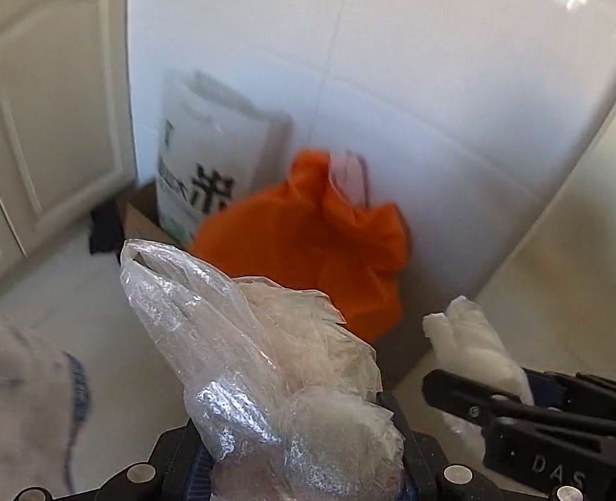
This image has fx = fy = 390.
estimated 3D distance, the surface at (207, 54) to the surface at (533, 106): 602 millimetres
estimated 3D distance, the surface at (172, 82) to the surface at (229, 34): 141 millimetres
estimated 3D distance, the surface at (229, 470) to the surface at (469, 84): 547 millimetres
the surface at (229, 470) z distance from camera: 89 millimetres
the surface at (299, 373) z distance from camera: 106 millimetres
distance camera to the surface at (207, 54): 706 millimetres
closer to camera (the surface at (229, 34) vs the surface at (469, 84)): The surface at (469, 84)
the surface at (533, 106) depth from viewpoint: 439 millimetres
